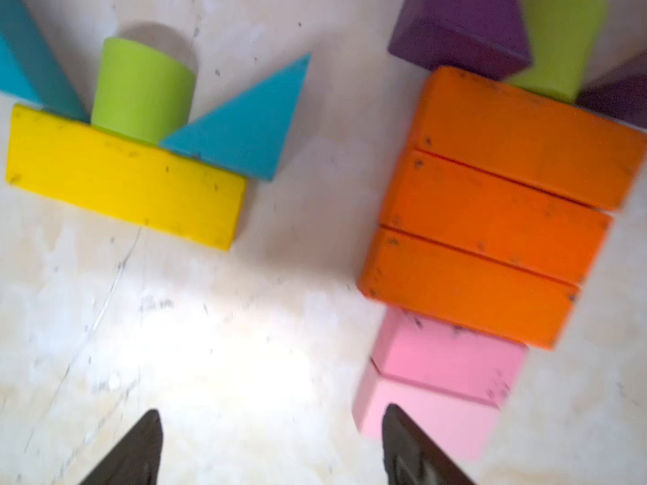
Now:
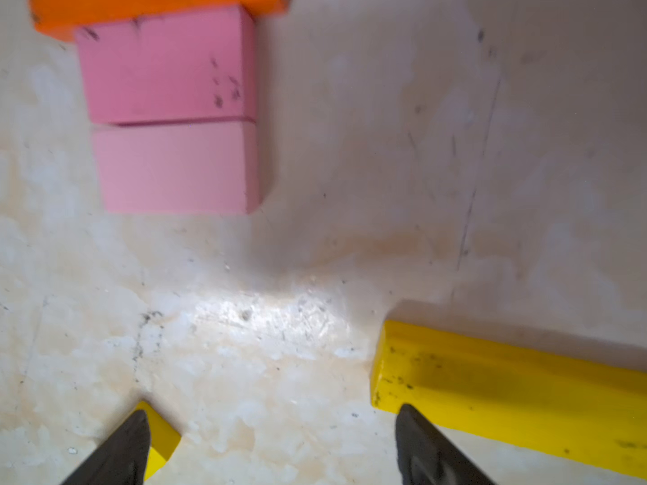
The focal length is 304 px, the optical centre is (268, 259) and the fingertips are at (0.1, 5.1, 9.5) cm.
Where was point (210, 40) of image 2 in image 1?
[501, 359]
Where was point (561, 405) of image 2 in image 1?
out of view
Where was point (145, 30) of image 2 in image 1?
[461, 337]
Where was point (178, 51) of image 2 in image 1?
[478, 357]
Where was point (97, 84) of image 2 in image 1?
[403, 351]
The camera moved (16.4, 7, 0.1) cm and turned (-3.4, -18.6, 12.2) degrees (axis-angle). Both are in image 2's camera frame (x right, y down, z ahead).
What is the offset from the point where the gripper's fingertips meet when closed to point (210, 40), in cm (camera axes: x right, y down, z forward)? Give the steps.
In image 1: (501, 359)
Lens distortion: small
With the camera's turn undone = (501, 359) rotated by (3.4, 18.6, -12.2) degrees = (737, 292)
Shift in x = 737 - 210 = 527 px
Pixels from centre = 737 - 268 = 469 px
Depth = (focal length * move right - pixels from centre * move ahead) / shift = (304 * 16.4 - 469 * 0.1) / 527 = (4985.6 - 46.9) / 527 = 4938.7 / 527 = 9.4 cm
Right of the camera ≈ -1.8 cm
Down from the camera ≈ -6.3 cm
From the fingertips = (right, down, depth) - fingertips = (-1.8, -6.3, 9.4) - (0.1, 5.1, 9.5) = (-1.9, -11.4, -0.1) cm
Between the fingers? no
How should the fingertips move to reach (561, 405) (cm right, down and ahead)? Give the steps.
In image 1: out of view, so can't triangulate
Depth ≈ 10.3 cm
Right of the camera ≈ 10.0 cm
Down from the camera ≈ 4.7 cm
From the fingertips = (right, down, depth) - fingertips = (10.0, 4.7, 10.3) - (0.1, 5.1, 9.5) = (9.9, -0.4, 0.8) cm
Between the fingers? no
